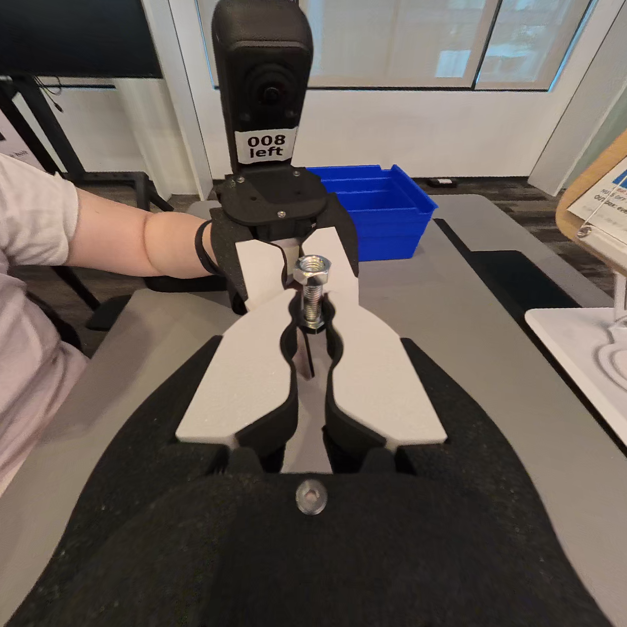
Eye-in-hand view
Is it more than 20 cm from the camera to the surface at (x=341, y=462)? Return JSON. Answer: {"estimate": true}
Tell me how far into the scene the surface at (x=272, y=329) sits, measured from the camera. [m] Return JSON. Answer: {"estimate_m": 0.097}
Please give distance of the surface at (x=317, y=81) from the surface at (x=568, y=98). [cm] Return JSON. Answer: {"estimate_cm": 226.3}
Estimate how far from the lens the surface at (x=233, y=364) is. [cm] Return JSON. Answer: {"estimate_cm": 8.2}
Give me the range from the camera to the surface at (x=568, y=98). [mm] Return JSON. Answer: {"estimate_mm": 2370}
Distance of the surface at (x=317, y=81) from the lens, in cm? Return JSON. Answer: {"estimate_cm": 223.8}
